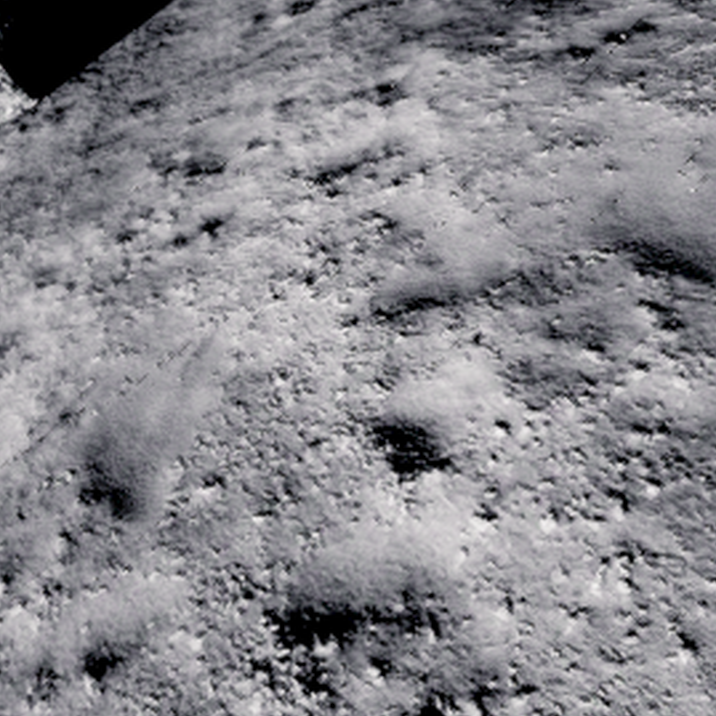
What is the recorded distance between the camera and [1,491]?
7.13m

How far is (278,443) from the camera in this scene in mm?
5860

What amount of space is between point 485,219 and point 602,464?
228cm

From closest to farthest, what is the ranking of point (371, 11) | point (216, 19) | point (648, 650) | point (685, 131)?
point (648, 650) < point (685, 131) < point (371, 11) < point (216, 19)

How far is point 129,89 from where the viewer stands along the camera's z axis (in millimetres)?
13606

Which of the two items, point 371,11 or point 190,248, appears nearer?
point 190,248

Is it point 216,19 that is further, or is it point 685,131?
point 216,19

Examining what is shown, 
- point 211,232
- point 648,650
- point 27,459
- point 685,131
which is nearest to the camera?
point 648,650

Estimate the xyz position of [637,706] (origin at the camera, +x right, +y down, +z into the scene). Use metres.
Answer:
(1.17, 1.41, 3.64)

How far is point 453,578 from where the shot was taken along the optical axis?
445cm

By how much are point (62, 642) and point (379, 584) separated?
6.87ft

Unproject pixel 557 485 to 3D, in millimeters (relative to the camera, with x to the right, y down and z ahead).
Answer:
(1045, 637, 4428)

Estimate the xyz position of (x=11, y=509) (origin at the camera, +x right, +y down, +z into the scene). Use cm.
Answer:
(-240, 100, 689)

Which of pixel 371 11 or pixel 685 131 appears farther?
pixel 371 11

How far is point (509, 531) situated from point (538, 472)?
1.12 ft

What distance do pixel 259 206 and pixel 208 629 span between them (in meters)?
4.07

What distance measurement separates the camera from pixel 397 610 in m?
4.54

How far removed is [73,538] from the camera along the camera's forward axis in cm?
629

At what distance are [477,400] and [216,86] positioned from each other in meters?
7.90

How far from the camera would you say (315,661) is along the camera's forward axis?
4615mm

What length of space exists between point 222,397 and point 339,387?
3.53 ft

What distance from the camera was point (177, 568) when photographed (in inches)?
220

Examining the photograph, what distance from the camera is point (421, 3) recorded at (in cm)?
934
